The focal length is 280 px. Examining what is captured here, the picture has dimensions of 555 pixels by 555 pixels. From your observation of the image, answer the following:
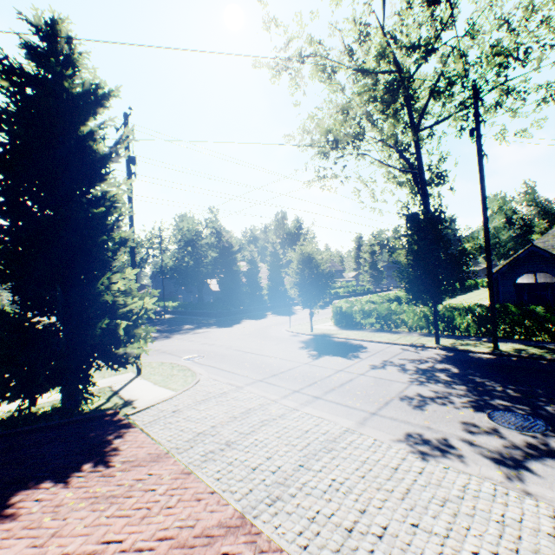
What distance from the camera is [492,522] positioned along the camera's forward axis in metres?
3.99

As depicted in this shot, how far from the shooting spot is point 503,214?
65.7m

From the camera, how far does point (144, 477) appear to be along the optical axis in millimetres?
5344

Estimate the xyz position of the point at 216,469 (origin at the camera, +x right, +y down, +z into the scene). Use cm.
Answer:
(-123, 387, 560)

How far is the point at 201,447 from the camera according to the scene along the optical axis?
641cm

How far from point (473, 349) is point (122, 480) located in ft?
46.4

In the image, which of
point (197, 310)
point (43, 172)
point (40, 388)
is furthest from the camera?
point (197, 310)

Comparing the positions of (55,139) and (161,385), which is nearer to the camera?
(55,139)

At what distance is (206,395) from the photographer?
9.45 m

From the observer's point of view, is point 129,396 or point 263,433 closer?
point 263,433

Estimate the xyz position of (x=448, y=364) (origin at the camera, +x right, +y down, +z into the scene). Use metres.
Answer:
(6.88, 3.50, 11.14)

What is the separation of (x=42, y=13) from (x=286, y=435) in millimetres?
13729

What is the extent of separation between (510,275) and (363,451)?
2238 centimetres

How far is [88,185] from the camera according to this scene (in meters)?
8.97

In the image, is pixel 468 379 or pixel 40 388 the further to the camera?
pixel 468 379

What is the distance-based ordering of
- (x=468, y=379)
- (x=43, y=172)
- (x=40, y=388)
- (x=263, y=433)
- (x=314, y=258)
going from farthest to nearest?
(x=314, y=258) > (x=468, y=379) > (x=43, y=172) > (x=40, y=388) > (x=263, y=433)

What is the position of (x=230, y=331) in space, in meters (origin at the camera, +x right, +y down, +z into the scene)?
(-3.87, 4.44, 22.72)

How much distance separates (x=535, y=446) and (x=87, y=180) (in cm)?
1394

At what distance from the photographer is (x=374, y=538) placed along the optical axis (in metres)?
3.87

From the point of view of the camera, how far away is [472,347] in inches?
516

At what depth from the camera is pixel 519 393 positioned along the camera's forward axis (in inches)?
321

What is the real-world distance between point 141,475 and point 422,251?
13853 mm

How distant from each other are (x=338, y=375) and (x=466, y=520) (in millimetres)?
6656
